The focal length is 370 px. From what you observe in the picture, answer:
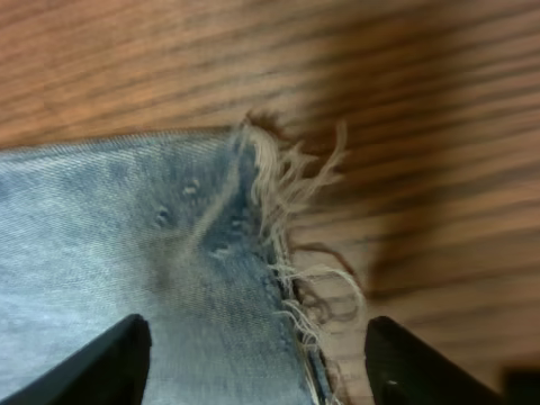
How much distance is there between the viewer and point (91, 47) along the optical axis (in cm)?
9.0

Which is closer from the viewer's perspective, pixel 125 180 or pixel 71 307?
pixel 125 180

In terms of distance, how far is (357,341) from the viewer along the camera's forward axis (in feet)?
0.368

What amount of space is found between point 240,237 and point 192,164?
25 mm

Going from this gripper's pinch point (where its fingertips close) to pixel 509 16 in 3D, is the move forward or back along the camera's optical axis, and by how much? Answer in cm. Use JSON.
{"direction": "back", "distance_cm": 1.9}

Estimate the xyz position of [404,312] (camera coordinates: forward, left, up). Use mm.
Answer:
(106, -38, -31)

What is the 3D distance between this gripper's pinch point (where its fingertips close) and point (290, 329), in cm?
2.2

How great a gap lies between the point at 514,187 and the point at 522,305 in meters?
0.034

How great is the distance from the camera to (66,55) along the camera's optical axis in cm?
9.2

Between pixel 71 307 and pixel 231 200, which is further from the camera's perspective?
pixel 71 307

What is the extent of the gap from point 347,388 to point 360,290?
3.9cm

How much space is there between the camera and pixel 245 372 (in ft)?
0.407

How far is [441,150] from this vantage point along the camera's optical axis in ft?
0.287

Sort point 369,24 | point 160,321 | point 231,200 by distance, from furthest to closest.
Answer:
point 160,321, point 231,200, point 369,24

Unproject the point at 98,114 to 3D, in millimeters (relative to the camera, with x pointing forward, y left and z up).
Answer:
(96, 46, 24)

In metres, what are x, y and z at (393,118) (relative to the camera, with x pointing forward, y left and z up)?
(0.086, -0.029, 0.020)

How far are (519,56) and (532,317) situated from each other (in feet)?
0.223

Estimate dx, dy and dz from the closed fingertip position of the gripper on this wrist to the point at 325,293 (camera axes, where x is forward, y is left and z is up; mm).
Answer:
(12, -20, 8)

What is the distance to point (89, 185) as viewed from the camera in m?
0.105

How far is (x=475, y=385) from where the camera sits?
0.061 metres

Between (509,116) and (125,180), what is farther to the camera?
(125,180)

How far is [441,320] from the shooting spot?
0.344 ft

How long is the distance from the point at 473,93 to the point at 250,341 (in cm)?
9.4

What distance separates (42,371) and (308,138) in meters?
0.138

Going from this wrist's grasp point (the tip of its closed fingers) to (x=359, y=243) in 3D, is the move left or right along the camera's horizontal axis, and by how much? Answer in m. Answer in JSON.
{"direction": "right", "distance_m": 0.028}

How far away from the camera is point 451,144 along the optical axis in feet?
0.285

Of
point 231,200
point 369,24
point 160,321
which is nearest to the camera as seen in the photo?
point 369,24
